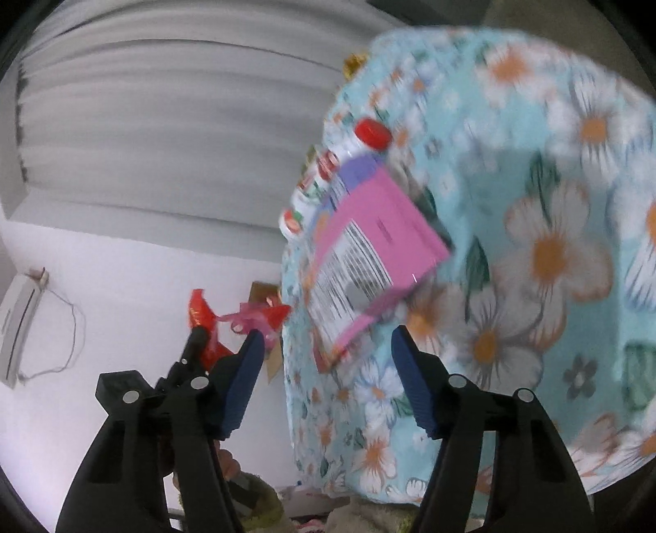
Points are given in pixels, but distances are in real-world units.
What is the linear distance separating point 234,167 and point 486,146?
118.1 cm

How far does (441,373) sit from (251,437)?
154.2cm

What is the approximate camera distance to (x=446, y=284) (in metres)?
0.134

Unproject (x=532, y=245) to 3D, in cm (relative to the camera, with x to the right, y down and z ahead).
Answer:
(9.4, -1.1, 8.5)

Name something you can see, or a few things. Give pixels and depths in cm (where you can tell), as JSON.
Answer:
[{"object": "pink packet", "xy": [369, 250]}, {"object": "red cap", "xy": [374, 135], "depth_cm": 20.6}]

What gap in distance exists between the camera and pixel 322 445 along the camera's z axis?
0.244 m

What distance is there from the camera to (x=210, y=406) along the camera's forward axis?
0.068 meters

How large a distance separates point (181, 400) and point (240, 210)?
131.7 centimetres

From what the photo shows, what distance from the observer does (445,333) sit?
0.419 ft

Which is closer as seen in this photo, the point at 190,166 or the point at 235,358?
the point at 235,358

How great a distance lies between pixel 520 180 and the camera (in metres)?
0.092

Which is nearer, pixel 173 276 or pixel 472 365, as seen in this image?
pixel 472 365

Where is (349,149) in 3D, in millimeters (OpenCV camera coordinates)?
(23, -117, 223)

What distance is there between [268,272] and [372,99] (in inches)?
45.16

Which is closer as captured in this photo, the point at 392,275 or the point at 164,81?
the point at 392,275

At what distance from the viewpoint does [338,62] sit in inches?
31.23

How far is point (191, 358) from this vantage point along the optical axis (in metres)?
0.211

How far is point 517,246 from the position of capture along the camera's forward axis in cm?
9.3
